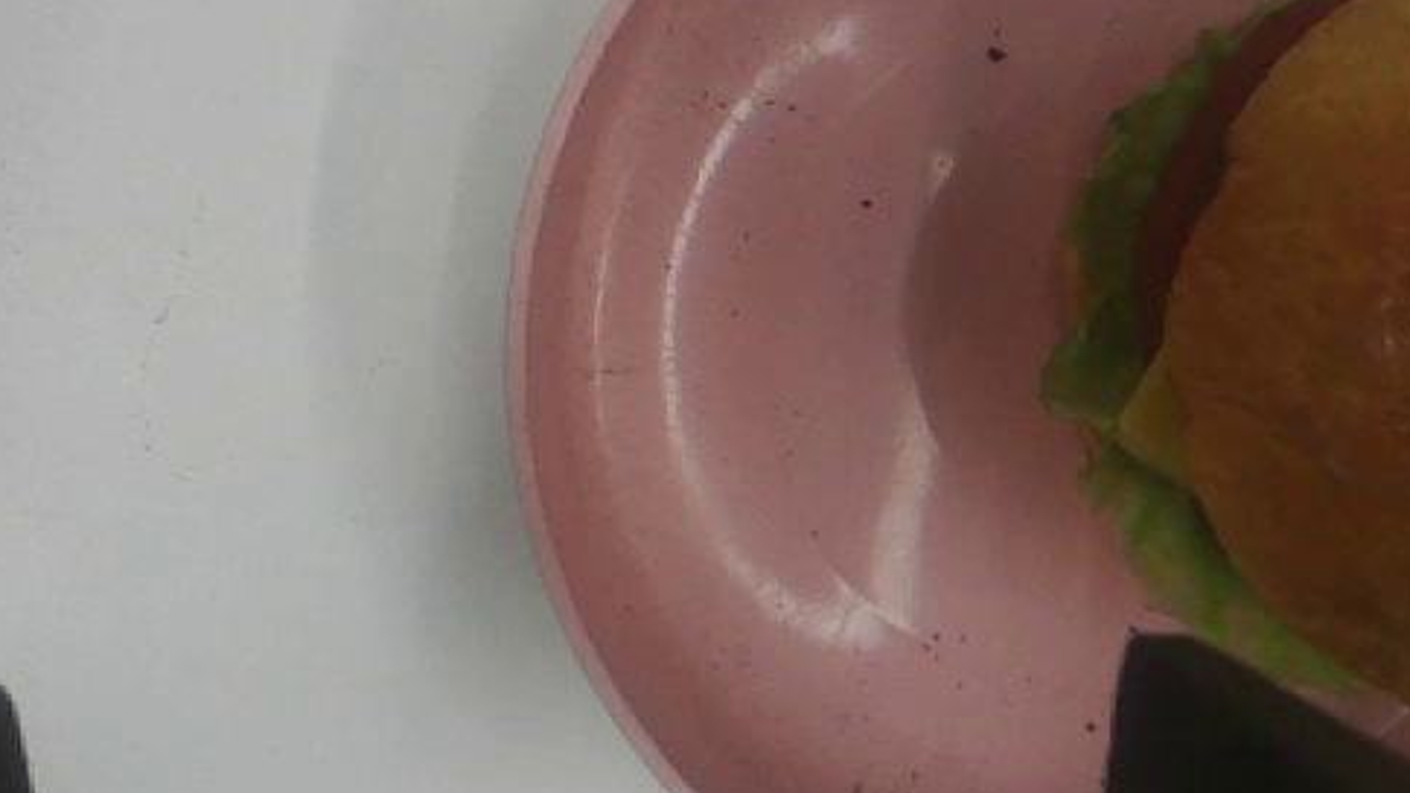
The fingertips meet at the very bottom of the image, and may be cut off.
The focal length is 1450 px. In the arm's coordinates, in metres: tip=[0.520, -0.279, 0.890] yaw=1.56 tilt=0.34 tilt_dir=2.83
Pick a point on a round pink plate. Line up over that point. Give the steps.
Round pink plate: at (776, 406)
Where the gripper would land: (444, 539)
Error right in the picture ~ 0.051 m
Error up in the picture ~ 0.024 m
Picture right, in the arm's axes = (cos(yaw), sin(yaw)) = (cos(1.56), sin(1.56)) = (0.011, 1.000)
Picture up, in the arm's axes = (-sin(yaw), cos(yaw)) = (-1.000, 0.011)
Move = error right * picture right + error up * picture up = 0.051 * (0.011, 1.000) + 0.024 * (-1.000, 0.011) = (-0.023, 0.051) m
Target = tip + move = (0.520, -0.279) + (-0.023, 0.051) = (0.497, -0.228) m
Length of the move = sqrt((-0.023)**2 + 0.051**2) = 0.056 m
Lined up to begin with (within 0.02 m)? 0.056 >= 0.02, so no
